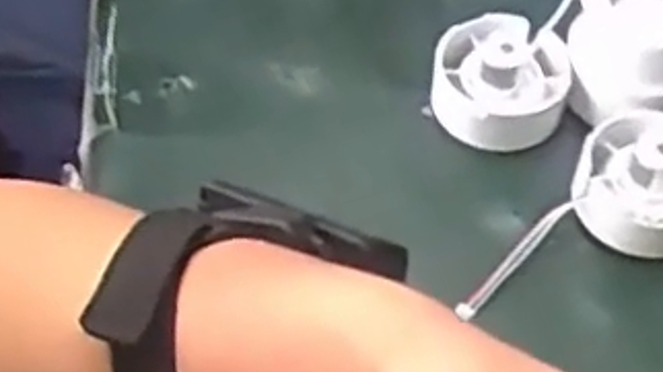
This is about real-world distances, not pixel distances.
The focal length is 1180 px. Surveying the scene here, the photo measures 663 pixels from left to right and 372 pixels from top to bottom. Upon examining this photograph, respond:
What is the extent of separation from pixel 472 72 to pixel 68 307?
0.688 feet

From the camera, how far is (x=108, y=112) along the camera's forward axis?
0.489 meters

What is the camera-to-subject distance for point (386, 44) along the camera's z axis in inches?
23.92

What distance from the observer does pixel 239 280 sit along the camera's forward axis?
32.4 cm

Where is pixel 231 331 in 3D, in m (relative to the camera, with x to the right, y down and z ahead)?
(-0.026, 0.039, 0.314)

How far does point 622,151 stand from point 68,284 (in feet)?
0.737

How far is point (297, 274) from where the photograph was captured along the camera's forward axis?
1.055ft

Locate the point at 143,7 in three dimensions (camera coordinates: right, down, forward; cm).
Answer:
(-9.2, -8.8, 58.2)

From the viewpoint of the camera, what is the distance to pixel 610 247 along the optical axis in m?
0.443

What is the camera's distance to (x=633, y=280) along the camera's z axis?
0.440 m

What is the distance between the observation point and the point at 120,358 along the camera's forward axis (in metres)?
0.333

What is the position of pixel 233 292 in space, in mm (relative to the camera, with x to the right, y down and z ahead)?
(-27, 29, 321)

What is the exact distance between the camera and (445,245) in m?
0.456

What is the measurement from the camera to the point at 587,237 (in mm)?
441

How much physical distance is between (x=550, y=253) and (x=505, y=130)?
2.43 inches
